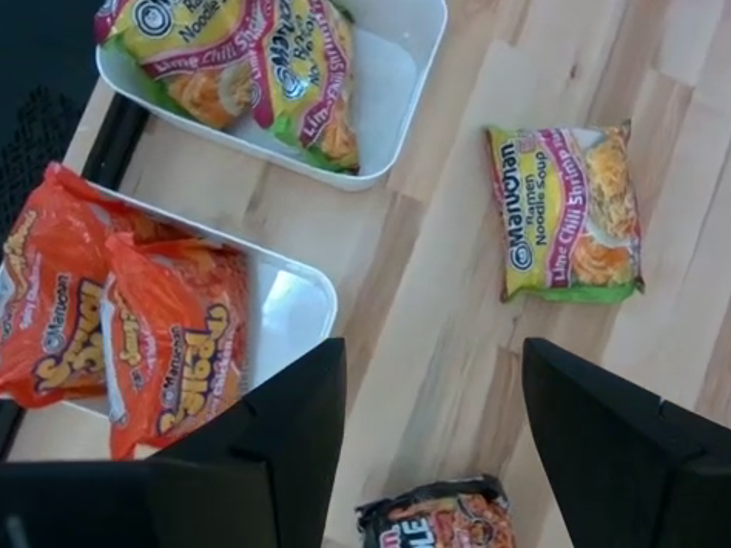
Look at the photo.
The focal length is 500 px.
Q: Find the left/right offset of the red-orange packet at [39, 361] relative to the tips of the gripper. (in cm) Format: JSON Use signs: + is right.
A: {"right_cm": -20.8}
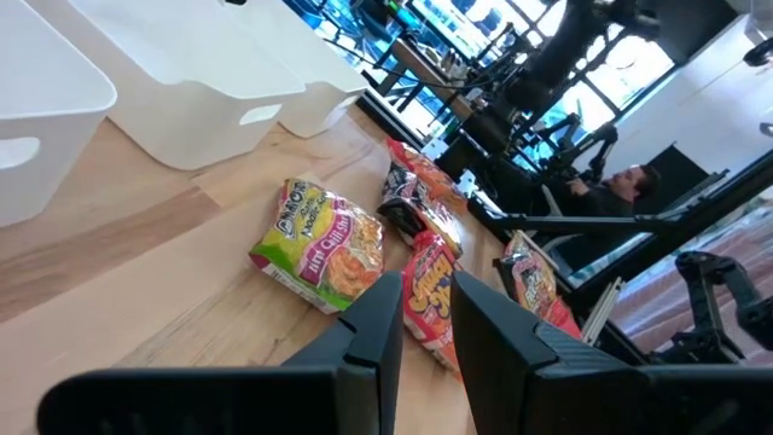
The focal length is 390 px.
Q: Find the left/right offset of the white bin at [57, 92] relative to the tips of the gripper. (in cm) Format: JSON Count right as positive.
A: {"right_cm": -18.4}
